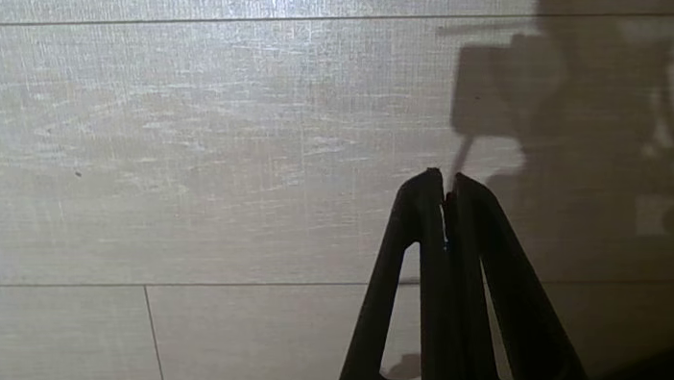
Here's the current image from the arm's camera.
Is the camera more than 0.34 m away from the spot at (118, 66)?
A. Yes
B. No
A
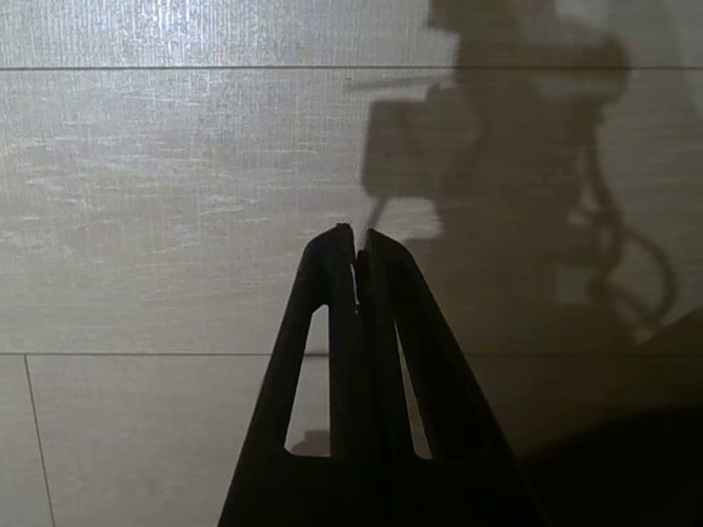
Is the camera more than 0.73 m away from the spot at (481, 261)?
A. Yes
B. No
B
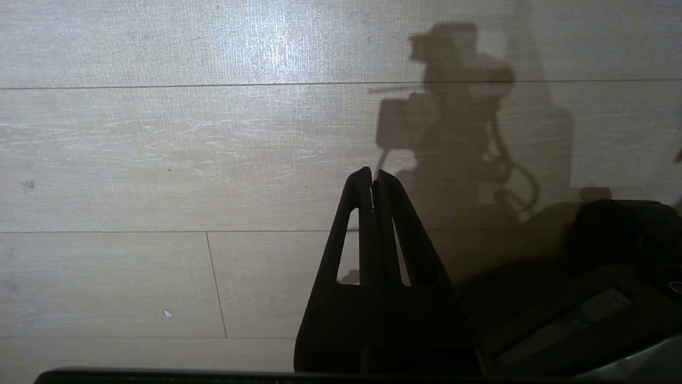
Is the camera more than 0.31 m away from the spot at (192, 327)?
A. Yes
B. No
A
